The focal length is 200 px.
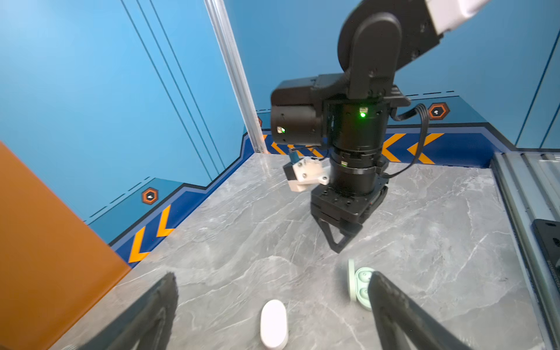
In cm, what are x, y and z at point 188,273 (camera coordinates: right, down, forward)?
(-19.1, 21.5, 44.3)

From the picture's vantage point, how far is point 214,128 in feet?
2.323

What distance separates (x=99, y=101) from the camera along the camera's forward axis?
44.4cm

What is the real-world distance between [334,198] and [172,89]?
21.99 inches

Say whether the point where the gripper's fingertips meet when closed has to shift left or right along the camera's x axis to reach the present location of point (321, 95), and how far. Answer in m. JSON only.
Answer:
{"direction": "right", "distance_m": 0.050}

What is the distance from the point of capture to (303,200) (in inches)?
20.84

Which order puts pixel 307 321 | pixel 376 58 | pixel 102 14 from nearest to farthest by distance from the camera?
pixel 376 58 → pixel 307 321 → pixel 102 14

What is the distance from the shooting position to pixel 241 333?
32.1cm

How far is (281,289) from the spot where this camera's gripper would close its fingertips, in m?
0.305

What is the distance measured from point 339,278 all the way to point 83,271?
0.558 m

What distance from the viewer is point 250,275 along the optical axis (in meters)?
0.398

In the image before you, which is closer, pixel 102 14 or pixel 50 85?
pixel 50 85

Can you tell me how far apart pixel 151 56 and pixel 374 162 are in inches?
23.51

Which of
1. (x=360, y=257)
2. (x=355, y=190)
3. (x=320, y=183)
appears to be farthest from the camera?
(x=360, y=257)

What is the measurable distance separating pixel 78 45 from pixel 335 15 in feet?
1.945

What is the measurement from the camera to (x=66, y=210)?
414 millimetres

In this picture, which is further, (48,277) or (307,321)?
(48,277)

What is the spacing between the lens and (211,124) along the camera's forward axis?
0.692 meters

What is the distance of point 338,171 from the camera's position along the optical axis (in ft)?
0.782

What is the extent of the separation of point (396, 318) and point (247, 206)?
1.690 ft

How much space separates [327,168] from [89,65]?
0.540m

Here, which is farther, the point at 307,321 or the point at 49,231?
the point at 49,231

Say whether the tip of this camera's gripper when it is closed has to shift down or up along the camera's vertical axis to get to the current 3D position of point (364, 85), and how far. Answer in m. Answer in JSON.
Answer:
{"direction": "up", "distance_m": 0.119}

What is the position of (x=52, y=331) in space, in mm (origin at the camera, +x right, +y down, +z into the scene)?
(-464, 317, 412)

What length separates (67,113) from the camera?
1.326 feet

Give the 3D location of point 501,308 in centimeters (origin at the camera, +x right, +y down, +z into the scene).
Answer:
(30.5, 17.1, 26.2)

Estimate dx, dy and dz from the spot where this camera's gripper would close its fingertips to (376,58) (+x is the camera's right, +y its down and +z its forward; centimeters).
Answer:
(8.1, -13.2, 5.7)
